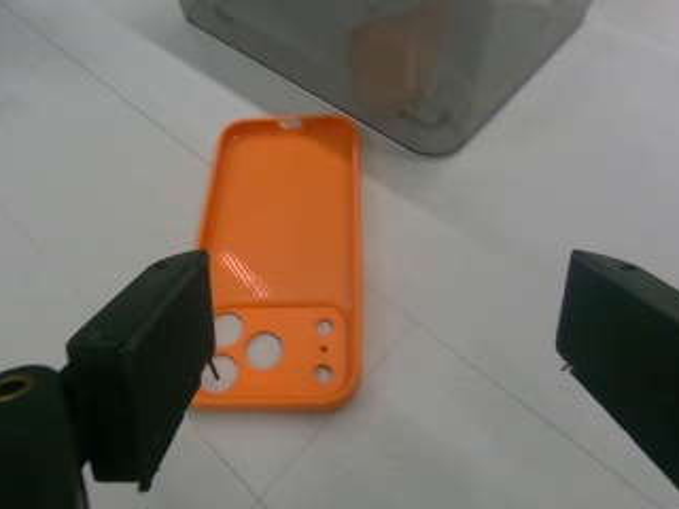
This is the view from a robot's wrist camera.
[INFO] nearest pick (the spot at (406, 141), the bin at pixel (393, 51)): the bin at pixel (393, 51)
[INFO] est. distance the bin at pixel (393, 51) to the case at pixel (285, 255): 10 centimeters
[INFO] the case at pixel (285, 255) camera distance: 22 centimeters
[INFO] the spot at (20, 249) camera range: 23 centimeters
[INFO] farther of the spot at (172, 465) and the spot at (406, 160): the spot at (406, 160)
